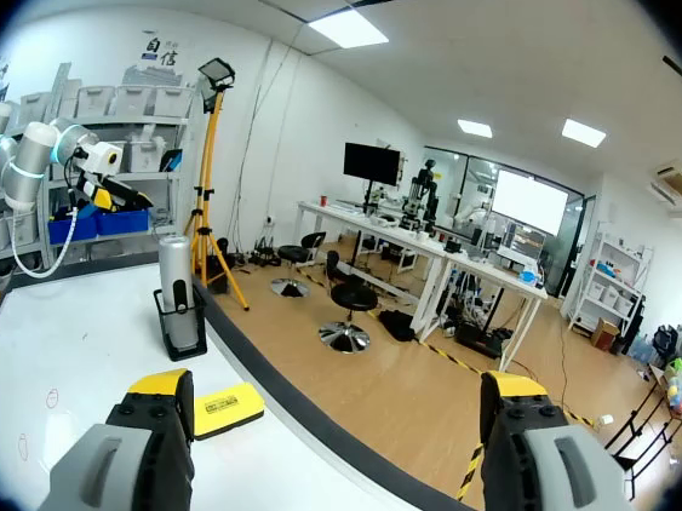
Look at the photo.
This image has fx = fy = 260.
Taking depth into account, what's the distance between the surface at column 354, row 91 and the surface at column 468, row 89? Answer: 1.7 m
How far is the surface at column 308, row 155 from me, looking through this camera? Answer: 3.1 m from the camera.
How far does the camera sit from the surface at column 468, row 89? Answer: Around 2.5 m.
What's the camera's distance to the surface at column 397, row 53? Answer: Looks like 2.2 m.
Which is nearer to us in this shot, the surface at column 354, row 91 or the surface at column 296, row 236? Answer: The surface at column 296, row 236, it seems.
